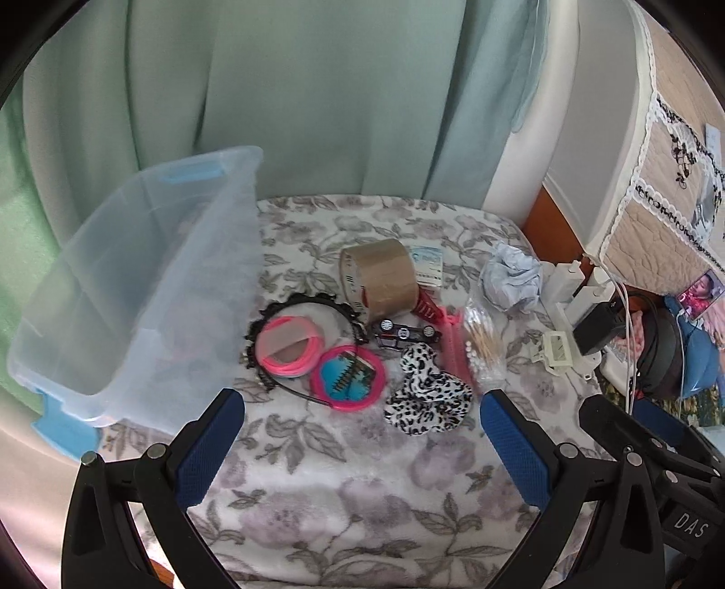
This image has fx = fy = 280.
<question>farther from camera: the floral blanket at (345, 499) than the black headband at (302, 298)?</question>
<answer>no</answer>
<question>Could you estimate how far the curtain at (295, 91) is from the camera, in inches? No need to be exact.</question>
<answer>11 in or so.</answer>
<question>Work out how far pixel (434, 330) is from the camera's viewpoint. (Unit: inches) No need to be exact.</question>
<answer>Somewhere near 11 in.</answer>
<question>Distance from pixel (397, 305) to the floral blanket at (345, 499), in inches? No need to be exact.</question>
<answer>Just about 7 in.</answer>
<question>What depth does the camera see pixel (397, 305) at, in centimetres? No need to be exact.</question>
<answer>Close to 28 cm.</answer>
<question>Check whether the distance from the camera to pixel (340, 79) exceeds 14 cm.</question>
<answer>yes</answer>
